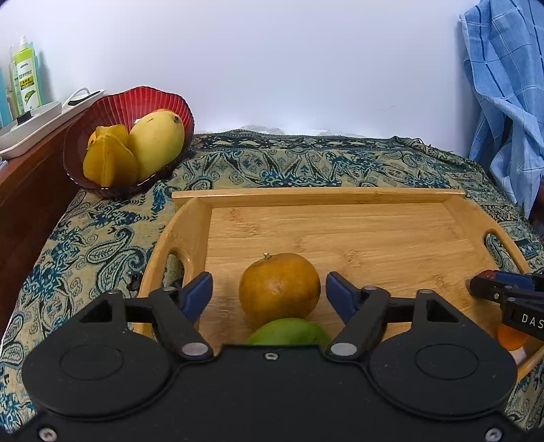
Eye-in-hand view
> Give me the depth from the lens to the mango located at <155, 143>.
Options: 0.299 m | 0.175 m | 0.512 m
0.299 m
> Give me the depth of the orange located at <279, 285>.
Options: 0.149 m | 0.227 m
0.149 m
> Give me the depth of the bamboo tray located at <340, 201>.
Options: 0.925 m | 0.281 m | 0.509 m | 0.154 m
0.281 m
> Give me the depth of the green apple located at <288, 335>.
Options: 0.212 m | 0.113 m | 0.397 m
0.113 m
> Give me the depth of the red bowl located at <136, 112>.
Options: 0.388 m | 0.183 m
0.388 m
